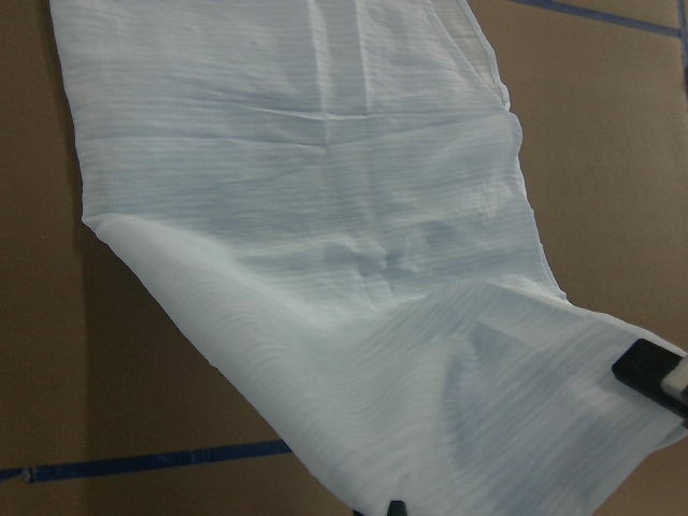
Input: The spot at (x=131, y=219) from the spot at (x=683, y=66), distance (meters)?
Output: 0.559 m
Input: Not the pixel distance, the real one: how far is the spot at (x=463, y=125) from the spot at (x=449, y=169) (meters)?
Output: 0.043 m
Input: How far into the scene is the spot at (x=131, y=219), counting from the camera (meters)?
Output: 0.318 m
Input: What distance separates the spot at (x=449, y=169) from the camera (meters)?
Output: 0.403 m
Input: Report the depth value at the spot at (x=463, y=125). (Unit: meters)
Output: 0.415 m
